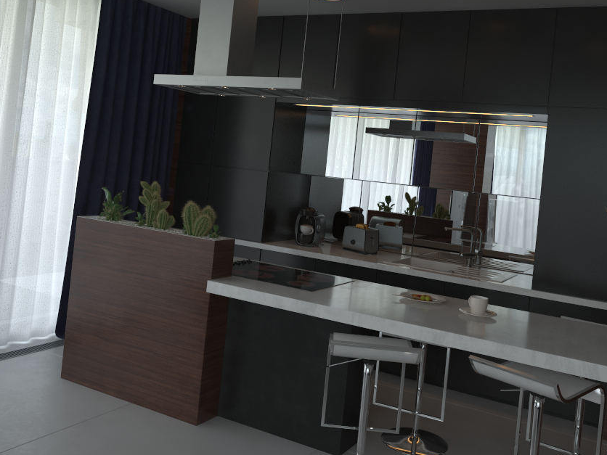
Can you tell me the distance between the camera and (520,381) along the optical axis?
2463mm

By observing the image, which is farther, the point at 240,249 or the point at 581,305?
the point at 240,249

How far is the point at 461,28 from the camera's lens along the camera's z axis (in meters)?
4.19

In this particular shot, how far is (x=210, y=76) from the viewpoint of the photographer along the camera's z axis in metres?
3.64

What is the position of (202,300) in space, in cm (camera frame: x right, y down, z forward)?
(-52, 38, 343)

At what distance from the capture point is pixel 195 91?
4080mm

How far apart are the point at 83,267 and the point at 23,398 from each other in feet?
2.46

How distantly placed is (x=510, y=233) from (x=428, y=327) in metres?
2.25

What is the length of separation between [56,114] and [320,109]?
1.99 m

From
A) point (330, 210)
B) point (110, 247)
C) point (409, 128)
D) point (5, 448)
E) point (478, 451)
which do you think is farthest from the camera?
point (330, 210)

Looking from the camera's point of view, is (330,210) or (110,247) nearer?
(110,247)

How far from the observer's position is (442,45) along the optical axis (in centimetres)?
426

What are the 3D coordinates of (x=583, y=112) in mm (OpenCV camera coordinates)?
(1723, -706, 3834)

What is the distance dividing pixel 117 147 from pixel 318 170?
1.60 m

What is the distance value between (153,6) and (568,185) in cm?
340

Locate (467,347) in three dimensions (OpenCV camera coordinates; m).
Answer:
(0.68, 0.50, 2.70)

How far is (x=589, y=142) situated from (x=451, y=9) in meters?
1.27

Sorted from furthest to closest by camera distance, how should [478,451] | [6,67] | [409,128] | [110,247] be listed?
[409,128] → [6,67] → [110,247] → [478,451]

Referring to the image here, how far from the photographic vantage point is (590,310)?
3877 mm

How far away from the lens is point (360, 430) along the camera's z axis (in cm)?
292

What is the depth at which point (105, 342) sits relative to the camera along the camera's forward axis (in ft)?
12.4

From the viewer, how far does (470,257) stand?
15.6 feet

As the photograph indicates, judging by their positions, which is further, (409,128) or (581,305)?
(409,128)
